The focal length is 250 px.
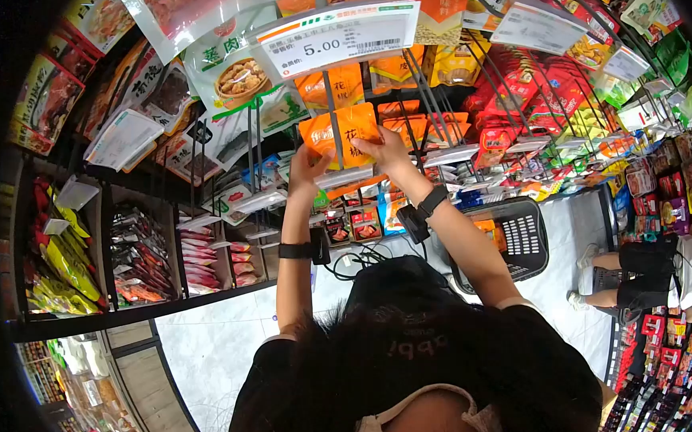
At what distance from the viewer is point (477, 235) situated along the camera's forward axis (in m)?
0.33

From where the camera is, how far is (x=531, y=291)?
48.74 inches

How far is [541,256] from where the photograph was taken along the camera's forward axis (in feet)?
2.92

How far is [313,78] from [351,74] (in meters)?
0.07

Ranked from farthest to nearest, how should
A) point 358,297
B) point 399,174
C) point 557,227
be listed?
1. point 557,227
2. point 358,297
3. point 399,174

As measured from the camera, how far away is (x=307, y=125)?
1.280 ft

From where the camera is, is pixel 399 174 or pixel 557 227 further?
pixel 557 227

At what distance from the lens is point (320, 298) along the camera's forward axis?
1.41 m

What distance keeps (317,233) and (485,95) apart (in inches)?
20.99

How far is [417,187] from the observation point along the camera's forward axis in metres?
0.38

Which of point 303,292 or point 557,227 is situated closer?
point 303,292

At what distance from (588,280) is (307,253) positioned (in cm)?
206.3

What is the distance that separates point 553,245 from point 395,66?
1.61 m

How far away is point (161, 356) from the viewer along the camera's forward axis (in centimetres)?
138.0

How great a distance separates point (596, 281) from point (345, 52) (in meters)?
2.17

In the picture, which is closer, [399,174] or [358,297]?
[399,174]

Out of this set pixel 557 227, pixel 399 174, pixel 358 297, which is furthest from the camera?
pixel 557 227

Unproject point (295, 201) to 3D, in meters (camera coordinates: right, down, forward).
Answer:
(-0.081, -0.023, 0.388)

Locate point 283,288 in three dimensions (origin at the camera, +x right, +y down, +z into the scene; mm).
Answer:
(-105, 118, 386)

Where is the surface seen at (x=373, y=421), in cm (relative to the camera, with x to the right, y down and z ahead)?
(1.5, 14.3, 12.6)

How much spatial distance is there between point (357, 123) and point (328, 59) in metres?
0.29

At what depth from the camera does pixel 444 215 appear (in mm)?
365

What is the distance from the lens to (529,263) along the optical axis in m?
0.95
